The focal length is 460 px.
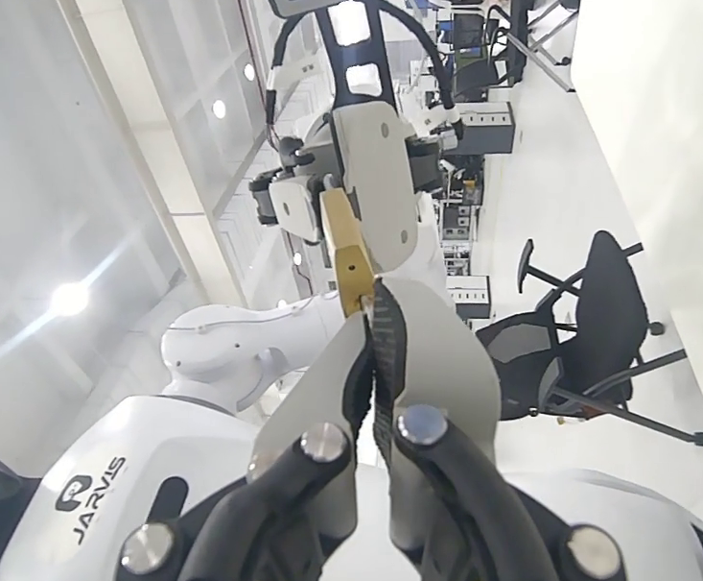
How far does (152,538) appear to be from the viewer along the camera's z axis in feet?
0.237

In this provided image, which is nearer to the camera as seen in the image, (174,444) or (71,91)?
(174,444)

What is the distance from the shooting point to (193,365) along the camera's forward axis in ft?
1.841

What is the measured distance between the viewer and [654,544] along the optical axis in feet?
1.162

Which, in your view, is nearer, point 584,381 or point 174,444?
point 174,444

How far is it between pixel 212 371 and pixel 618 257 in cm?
117.1

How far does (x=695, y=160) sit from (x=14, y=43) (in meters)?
4.000

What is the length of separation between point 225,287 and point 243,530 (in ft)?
16.033

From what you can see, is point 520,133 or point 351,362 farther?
point 520,133

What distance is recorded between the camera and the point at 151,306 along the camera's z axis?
4240 mm

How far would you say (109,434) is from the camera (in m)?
0.424

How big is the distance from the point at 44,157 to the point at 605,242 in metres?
3.611

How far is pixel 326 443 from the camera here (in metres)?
0.083

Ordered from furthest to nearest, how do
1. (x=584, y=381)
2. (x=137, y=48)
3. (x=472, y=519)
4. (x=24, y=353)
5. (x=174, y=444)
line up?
(x=137, y=48) → (x=24, y=353) → (x=584, y=381) → (x=174, y=444) → (x=472, y=519)

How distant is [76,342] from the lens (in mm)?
3553

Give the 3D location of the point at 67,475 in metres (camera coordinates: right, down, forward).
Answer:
(-0.248, 0.161, 0.395)

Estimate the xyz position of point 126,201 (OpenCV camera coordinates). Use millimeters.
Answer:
(-1879, -743, 3965)

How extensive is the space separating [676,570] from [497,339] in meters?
1.415

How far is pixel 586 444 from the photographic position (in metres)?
2.331

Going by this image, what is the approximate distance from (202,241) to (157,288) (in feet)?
1.975

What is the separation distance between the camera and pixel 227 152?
16.855ft

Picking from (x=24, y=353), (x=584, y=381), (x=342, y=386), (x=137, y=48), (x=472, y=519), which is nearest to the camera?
(x=472, y=519)

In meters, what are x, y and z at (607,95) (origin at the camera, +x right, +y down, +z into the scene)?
(0.322, -0.245, 0.566)
